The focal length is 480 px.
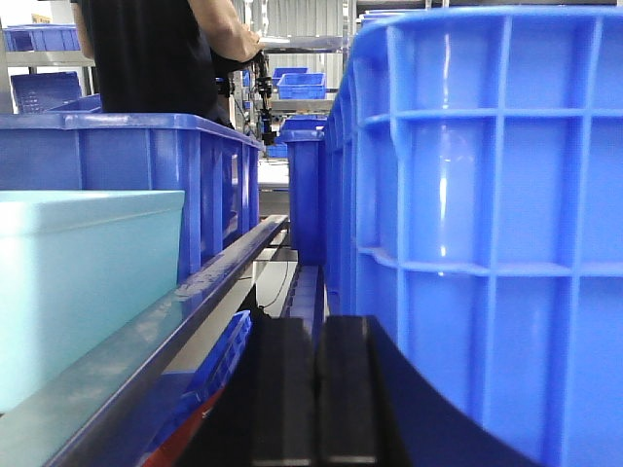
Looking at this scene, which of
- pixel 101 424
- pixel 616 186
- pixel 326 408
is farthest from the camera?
pixel 101 424

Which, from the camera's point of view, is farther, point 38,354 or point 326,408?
point 38,354

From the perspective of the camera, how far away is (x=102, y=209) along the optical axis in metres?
0.312

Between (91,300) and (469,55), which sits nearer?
(469,55)

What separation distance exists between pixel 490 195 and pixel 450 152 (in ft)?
0.068

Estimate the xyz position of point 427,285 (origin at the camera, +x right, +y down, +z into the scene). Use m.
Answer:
(0.044, 0.026, 0.183)

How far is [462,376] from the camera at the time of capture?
0.190 metres

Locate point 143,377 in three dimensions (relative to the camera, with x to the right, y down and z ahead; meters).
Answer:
(-0.095, 0.091, 0.277)

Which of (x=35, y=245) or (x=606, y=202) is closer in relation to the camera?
(x=606, y=202)

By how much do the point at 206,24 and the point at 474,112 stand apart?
1.015 m

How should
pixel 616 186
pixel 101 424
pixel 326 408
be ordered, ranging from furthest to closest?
pixel 101 424 → pixel 616 186 → pixel 326 408

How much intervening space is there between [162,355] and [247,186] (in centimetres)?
51.3

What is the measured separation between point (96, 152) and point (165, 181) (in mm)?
71

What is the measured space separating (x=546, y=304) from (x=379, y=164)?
0.082m

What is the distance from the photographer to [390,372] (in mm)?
91

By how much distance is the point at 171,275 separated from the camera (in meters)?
0.455

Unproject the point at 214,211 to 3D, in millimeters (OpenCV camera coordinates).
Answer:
(-116, -8, 582)

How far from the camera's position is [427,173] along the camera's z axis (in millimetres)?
177

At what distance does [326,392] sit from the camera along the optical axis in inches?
3.33

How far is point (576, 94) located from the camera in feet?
0.549

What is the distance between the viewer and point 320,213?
0.667 metres

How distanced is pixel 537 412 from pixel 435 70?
137 millimetres

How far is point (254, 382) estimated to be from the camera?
8.7cm
